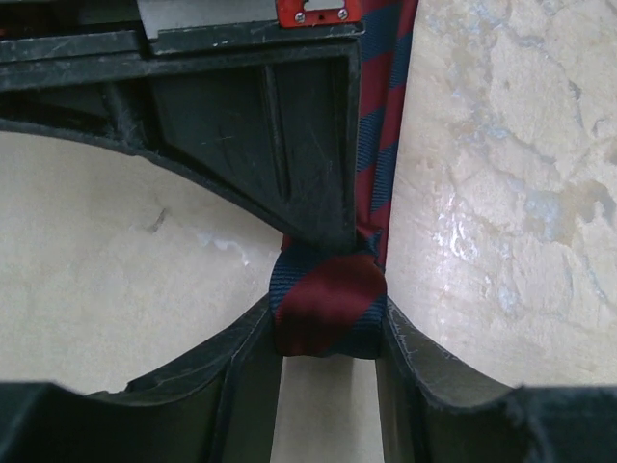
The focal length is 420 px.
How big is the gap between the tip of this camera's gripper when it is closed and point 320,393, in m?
0.041

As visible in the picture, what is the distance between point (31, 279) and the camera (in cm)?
16.8

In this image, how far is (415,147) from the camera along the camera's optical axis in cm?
18.6

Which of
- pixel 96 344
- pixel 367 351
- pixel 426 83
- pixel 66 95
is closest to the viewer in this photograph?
pixel 66 95

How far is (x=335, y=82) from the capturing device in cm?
10.8

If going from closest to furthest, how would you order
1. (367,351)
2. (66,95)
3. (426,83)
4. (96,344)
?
(66,95)
(367,351)
(96,344)
(426,83)

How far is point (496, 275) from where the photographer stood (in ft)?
0.574

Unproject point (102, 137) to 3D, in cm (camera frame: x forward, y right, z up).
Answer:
(10.9, -5.1, 2.3)

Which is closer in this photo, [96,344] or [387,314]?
[387,314]

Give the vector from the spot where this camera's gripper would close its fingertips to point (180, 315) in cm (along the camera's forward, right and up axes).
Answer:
(1.9, -5.7, -0.8)

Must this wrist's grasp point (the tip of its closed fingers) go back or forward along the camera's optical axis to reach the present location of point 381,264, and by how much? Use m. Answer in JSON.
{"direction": "forward", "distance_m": 0.022}

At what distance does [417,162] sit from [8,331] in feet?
0.575

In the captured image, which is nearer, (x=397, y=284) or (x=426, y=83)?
(x=397, y=284)

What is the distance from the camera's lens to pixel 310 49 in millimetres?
97

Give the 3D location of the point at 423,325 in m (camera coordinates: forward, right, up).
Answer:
(0.170, 0.048, -0.039)

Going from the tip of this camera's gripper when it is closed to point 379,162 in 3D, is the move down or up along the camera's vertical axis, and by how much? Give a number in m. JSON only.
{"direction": "up", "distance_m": 0.054}

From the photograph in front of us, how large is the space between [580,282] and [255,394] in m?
0.156

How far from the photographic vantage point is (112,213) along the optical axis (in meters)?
0.175

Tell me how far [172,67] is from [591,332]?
0.626 feet

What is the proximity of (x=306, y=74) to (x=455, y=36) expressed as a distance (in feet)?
0.426

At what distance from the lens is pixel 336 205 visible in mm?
134

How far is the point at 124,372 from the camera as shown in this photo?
0.163 metres

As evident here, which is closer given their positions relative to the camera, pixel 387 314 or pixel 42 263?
pixel 387 314

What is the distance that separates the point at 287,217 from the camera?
5.34 inches

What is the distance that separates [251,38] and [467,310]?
0.135m

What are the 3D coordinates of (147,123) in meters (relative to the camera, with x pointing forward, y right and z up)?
(0.113, -0.042, 0.028)

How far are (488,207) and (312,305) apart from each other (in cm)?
10.2
